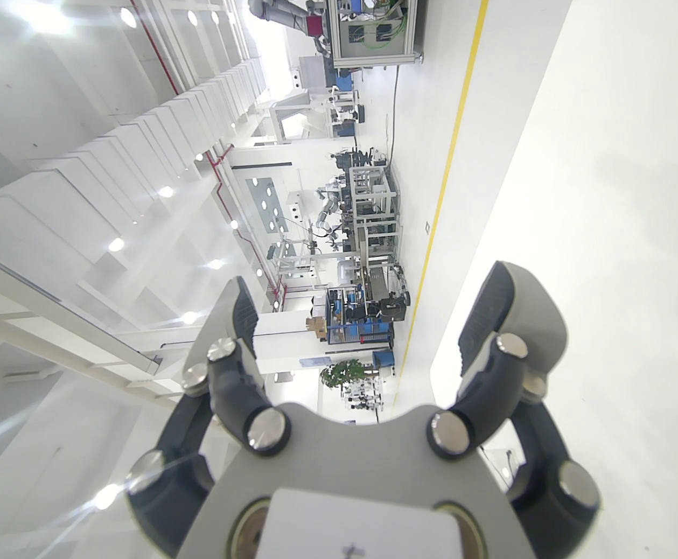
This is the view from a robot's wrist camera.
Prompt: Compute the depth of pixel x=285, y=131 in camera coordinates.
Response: 11.537 m.

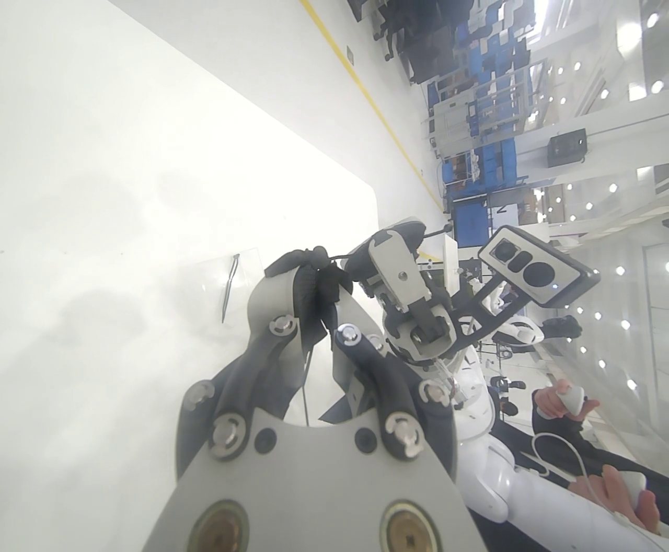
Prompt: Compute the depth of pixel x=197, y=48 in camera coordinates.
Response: 1.029 m.

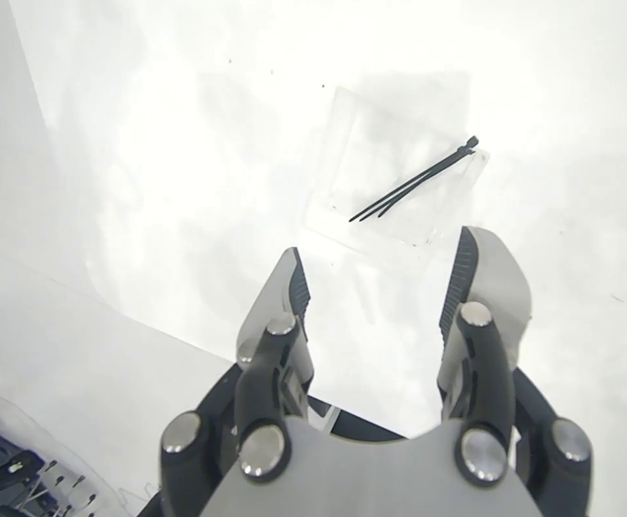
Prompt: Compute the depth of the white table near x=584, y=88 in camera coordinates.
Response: 0.131 m.

